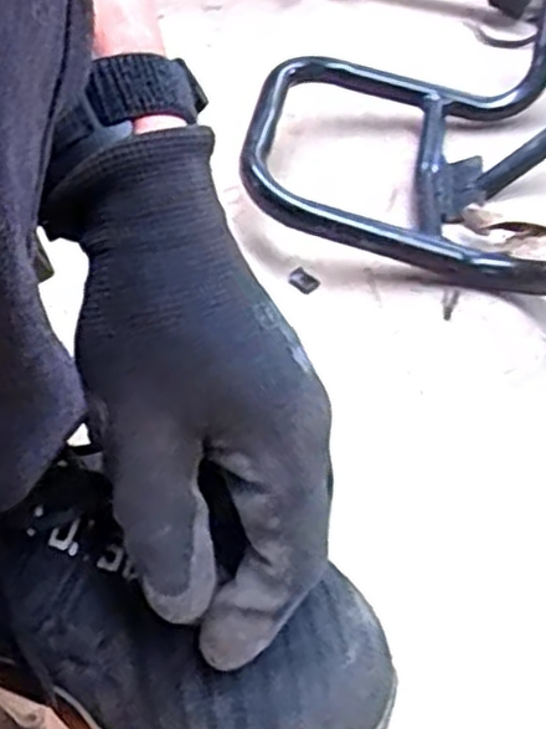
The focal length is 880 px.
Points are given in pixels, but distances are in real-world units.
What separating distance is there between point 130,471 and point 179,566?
0.034m

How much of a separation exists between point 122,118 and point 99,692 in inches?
7.72

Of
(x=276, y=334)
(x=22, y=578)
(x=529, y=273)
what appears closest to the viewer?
(x=276, y=334)

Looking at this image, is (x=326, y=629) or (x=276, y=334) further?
(x=326, y=629)

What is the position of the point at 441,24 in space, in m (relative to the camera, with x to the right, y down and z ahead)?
(0.142, -0.286, 0.713)

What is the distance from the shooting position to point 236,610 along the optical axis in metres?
0.290

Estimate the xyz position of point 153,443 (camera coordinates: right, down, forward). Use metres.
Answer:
(-0.035, 0.023, 0.261)

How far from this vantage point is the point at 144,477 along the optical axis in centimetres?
26.4

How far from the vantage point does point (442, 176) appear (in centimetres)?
57.3

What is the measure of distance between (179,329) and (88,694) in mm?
142

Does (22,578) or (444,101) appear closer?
(22,578)

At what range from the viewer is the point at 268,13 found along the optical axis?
2.619 ft

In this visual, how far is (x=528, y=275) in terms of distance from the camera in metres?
0.482

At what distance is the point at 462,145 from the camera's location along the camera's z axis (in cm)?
63.5

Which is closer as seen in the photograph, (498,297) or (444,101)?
(498,297)

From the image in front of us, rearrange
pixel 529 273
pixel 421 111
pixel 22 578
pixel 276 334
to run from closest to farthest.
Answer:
pixel 276 334 < pixel 22 578 < pixel 529 273 < pixel 421 111

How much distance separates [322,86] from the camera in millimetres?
632

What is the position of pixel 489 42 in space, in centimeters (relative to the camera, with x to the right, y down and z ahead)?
(17.3, -25.7, 67.9)

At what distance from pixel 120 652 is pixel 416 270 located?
0.936ft

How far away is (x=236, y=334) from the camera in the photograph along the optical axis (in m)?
0.266

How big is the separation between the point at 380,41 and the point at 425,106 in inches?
7.41

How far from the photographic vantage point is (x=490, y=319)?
491mm
